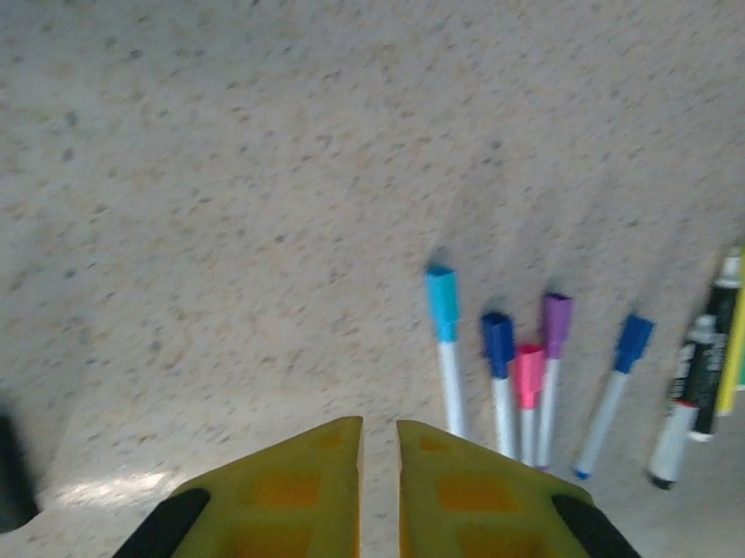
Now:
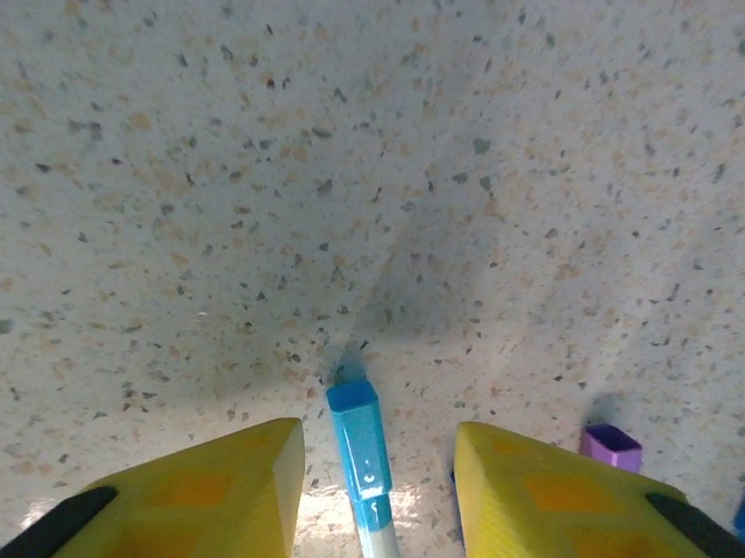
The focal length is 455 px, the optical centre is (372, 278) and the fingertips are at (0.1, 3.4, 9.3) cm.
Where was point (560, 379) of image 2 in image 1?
[530, 268]
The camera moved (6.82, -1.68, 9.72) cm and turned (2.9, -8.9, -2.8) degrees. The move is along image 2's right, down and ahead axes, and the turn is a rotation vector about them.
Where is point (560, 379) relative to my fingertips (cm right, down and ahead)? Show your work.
Match in image 1: (530, 268)
Lens distortion: small
With the camera's turn undone = (530, 268) rotated by (-2.9, 8.9, 2.8) degrees = (614, 301)
Disparity in y = 301 - 379 = -78 px
Pixels from centre = 301 - 278 = 23 px
Depth = (focal length * move down - pixels from centre * move ahead) / disparity = (455 * (-1.68) - 23 * 9.72) / (-78) = (-764.4 - 223.56) / (-78) = -987.96 / (-78) = 12.7 cm
Right of the camera = (x - centre x) * depth / focal length = (560 - 372) * 12.7 / 455 = 5.2 cm
Down from the camera = (y - centre y) * depth / focal length = (379 - 278) * 12.7 / 455 = 2.8 cm
Offset = (right, down, depth) - fingertips = (5.2, 2.8, 12.7) - (0.1, 3.4, 9.3) = (5.1, -0.6, 3.4) cm
If I closed now, would that point be between the fingertips? no
